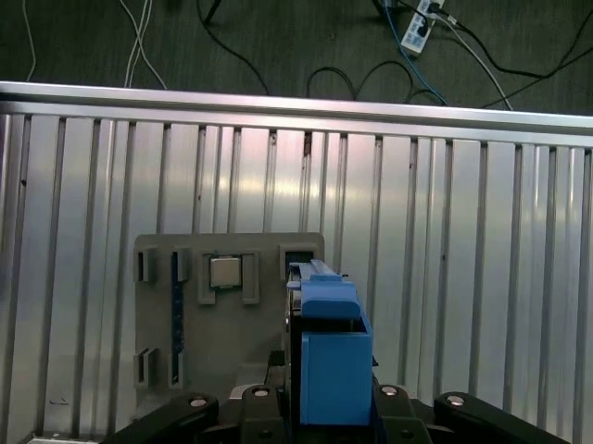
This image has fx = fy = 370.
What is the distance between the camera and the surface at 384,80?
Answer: 126.6 cm
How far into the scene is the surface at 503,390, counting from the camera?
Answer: 40.9 cm
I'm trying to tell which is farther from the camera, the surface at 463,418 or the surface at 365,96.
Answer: The surface at 365,96
